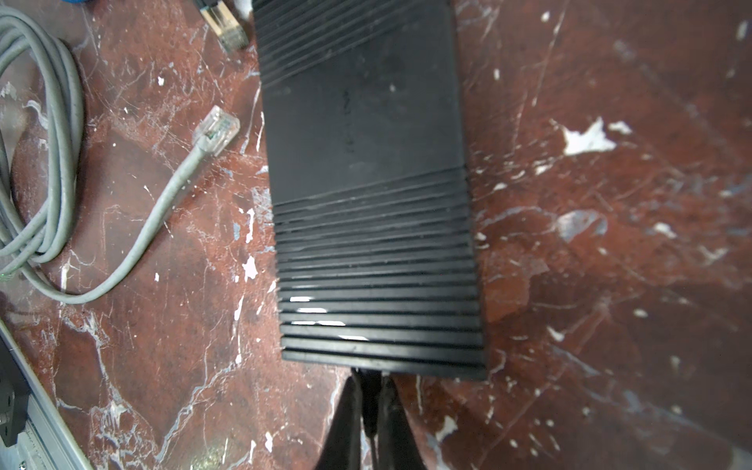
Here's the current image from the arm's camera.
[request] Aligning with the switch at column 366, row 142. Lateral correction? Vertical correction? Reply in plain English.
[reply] Pointing the fingers straight at the switch calls for a shift of 0.001 m to the right and 0.076 m up.
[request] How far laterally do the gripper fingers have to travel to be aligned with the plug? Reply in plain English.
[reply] Taken left-right from the claw, the plug is located 0.068 m to the left.
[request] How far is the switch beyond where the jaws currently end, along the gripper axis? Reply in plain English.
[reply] The approach depth from the fingertips to the switch is about 0.020 m.
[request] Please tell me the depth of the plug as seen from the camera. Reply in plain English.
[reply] The z-distance from the camera to the plug is 0.123 m.
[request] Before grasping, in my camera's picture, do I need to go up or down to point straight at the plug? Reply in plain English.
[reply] To face the plug head-on, the arm should shift in its camera frame up.
